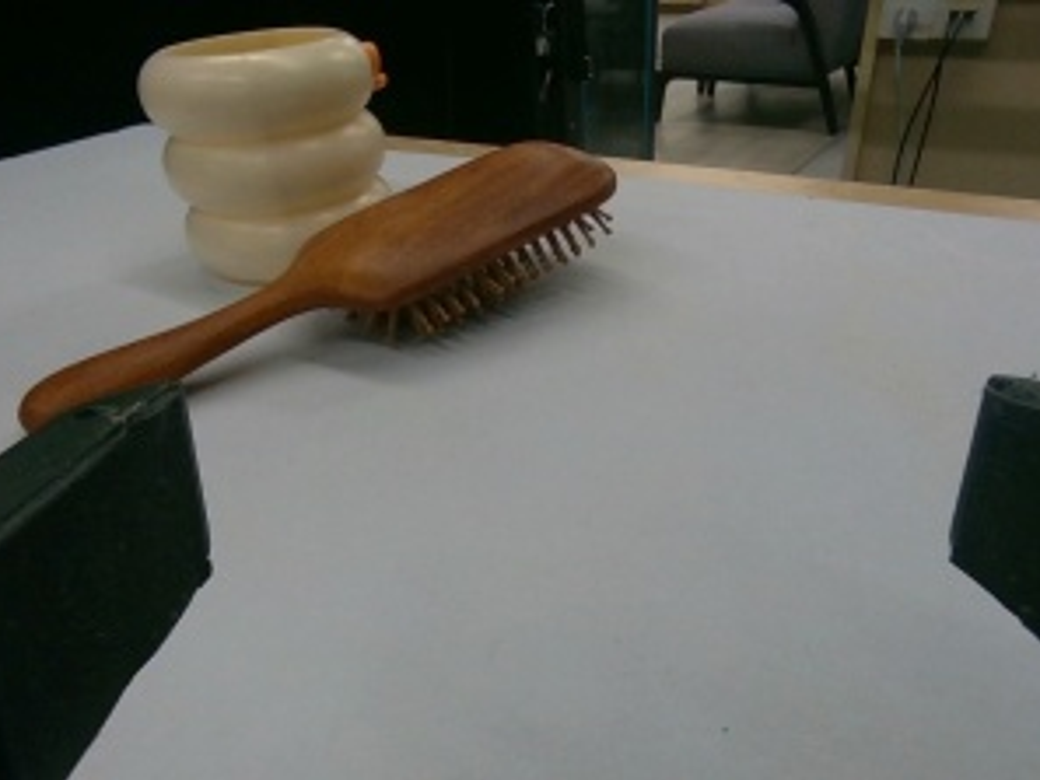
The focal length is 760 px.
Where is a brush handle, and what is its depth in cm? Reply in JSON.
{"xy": [162, 358], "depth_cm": 26.6}
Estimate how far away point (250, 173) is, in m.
0.326
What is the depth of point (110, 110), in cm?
89.3
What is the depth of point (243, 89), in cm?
30.7
